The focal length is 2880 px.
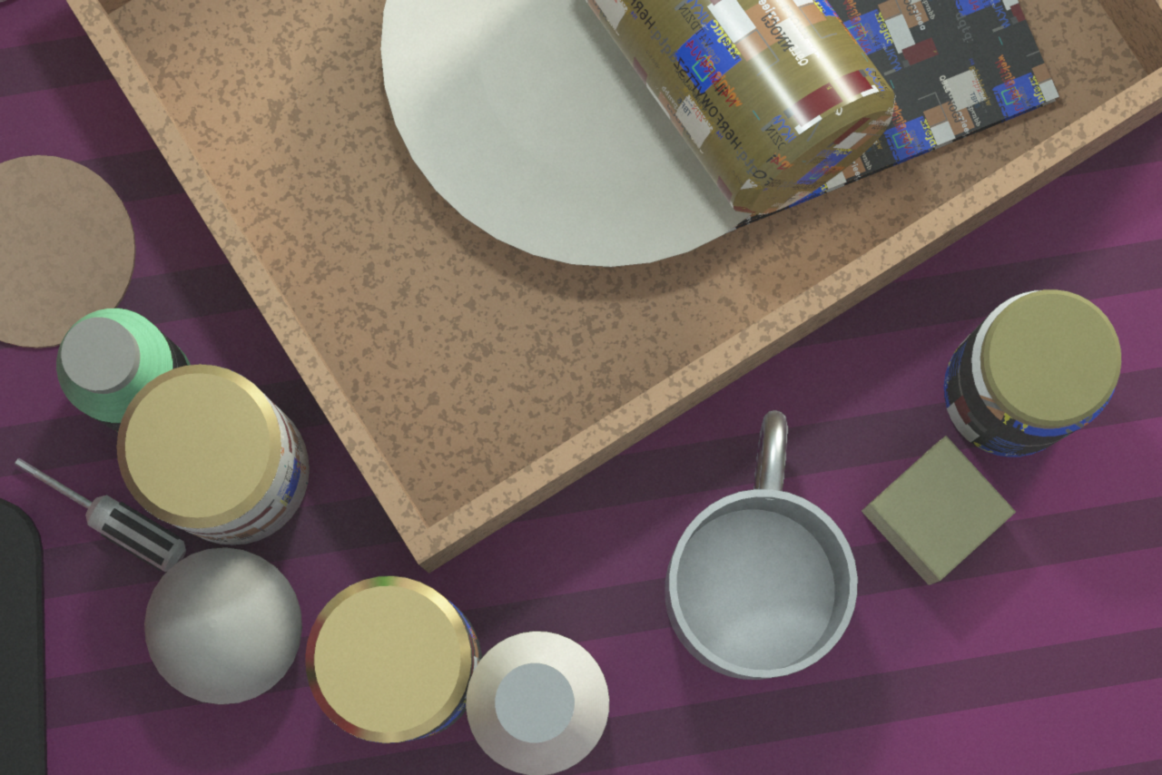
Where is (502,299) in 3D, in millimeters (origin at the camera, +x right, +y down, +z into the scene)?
(-35, -39, 1277)

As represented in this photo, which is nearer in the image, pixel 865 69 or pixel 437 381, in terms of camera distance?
pixel 865 69

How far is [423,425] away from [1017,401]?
27.2 cm

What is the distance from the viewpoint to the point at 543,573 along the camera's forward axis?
4.154 feet

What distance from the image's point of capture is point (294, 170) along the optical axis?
1284 millimetres

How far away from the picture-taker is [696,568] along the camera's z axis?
126.2cm

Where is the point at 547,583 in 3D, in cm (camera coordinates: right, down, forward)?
(-1.5, 8.6, 126.6)

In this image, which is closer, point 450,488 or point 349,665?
point 349,665

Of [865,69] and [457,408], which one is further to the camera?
[457,408]

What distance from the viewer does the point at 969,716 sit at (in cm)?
125.8

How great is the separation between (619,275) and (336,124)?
5.65 inches

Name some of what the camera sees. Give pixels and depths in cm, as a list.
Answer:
- cube [938,511]: 122.4 cm
- screwdriver [123,525]: 125.3 cm

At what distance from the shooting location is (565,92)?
50.05 inches

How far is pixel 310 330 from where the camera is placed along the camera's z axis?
1276mm

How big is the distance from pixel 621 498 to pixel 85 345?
25.1cm

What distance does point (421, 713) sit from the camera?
1.138 metres

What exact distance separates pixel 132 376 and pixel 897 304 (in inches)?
13.44

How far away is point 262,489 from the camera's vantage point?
115.1cm
